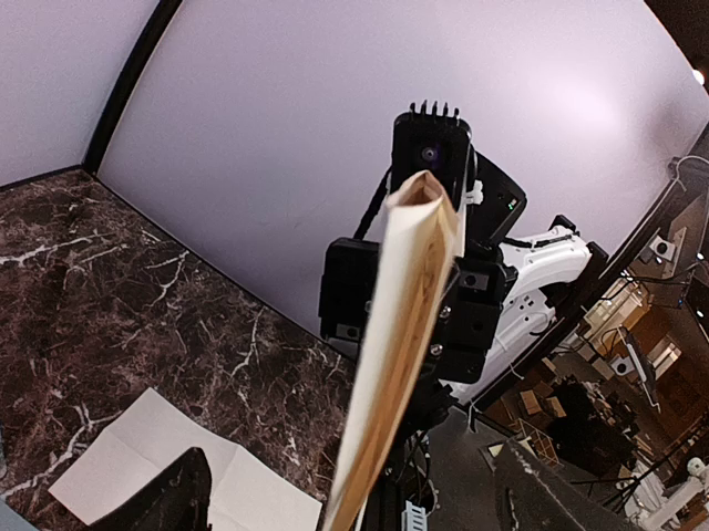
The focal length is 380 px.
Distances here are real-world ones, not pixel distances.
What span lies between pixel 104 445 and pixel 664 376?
19.012ft

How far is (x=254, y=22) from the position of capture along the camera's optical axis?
0.569 metres

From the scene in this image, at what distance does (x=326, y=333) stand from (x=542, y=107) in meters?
0.589

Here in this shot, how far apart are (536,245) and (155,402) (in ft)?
1.547

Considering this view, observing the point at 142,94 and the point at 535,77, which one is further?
the point at 142,94

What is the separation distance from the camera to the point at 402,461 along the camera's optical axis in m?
0.541

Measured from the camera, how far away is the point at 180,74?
61.5cm

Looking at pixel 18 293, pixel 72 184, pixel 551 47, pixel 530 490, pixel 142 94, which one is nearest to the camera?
pixel 530 490

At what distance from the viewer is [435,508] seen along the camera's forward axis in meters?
0.502

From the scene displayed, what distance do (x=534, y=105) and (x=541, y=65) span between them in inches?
2.99

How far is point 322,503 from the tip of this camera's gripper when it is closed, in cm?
39.9

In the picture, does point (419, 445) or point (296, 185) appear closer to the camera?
point (419, 445)

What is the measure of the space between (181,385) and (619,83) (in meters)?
0.875

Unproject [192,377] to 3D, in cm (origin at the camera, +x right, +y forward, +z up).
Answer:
(-19.6, 44.7, -14.3)

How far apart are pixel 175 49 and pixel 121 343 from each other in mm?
547

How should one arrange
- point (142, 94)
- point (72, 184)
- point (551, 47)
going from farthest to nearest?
point (142, 94) → point (72, 184) → point (551, 47)

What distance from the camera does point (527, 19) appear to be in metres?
0.513

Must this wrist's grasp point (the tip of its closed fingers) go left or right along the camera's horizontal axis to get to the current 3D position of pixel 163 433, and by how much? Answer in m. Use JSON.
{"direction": "left", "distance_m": 0.202}

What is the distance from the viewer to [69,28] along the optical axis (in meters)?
0.390

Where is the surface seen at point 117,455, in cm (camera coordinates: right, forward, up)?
(-22.6, 29.9, -18.8)

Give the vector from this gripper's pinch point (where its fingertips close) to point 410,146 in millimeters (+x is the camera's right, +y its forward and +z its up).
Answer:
(27, 75, 109)

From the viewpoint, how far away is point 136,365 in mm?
403

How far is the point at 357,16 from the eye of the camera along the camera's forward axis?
1.807 feet

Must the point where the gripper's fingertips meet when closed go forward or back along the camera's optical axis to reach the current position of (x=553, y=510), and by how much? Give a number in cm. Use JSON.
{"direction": "back", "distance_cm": 3.6}

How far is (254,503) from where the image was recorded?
0.351 m

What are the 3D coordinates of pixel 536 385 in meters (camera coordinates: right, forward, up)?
(1.812, 3.172, -1.128)

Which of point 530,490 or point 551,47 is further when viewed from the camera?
point 551,47
